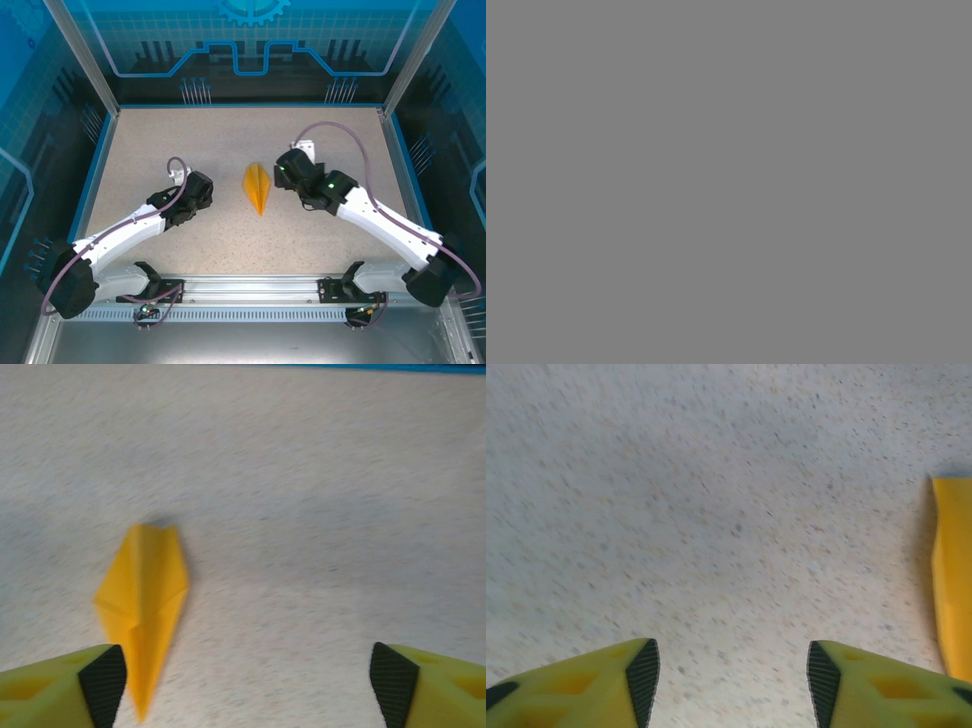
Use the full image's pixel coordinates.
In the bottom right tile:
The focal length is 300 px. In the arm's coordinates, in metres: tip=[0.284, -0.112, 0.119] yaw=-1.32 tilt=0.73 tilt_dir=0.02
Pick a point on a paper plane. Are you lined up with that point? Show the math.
Paper plane: at (953, 583)
Where the gripper would land if lowered vertically: (700, 633)
Offset right in the image: about 0.197 m
Offset up in the image: about 0.037 m
Image right, in the arm's axes = (cos(yaw), sin(yaw)) = (cos(-1.32), sin(-1.32)) = (0.248, -0.969)
Image up, in the arm's axes = (-sin(yaw), cos(yaw)) = (0.969, 0.248)
Move = offset right * image right + offset up * image up = 0.197 * (0.248, -0.969) + 0.037 * (0.969, 0.248) = (0.085, -0.182) m
Target = tip + move = (0.284, -0.112) + (0.085, -0.182) = (0.369, -0.294) m
Distance to move = sqrt(0.085^2 + (-0.182)^2) = 0.201 m
Lined up (within 0.02 m)? 0.201 >= 0.02, so no
